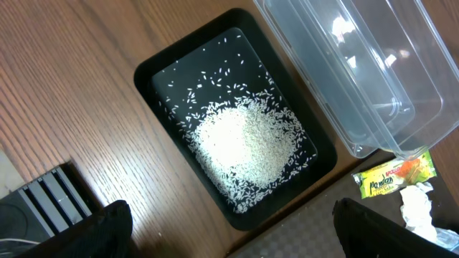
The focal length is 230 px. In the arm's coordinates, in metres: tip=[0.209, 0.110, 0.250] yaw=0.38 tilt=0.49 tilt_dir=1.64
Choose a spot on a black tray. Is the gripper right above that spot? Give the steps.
Black tray: at (154, 68)
Where the gripper would land: (202, 153)
Gap right in the picture ≈ -0.070 m
Gap up in the picture ≈ 0.123 m
Picture right, in the arm's axes = (cos(yaw), sin(yaw)) = (cos(0.38), sin(0.38)) = (0.929, 0.371)
Picture up, in the arm's axes = (-sin(yaw), cos(yaw)) = (-0.371, 0.929)
Move = gap right × picture right + gap up × picture up = -0.070 × (0.929, 0.371) + 0.123 × (-0.371, 0.929) = (-0.111, 0.088) m
Target = tip + move = (0.209, 0.110) + (-0.111, 0.088) = (0.098, 0.198) m
Distance to move = √((-0.111)² + 0.088²) = 0.142 m
Lined up (within 0.02 m)? 0.142 ≥ 0.02, so no
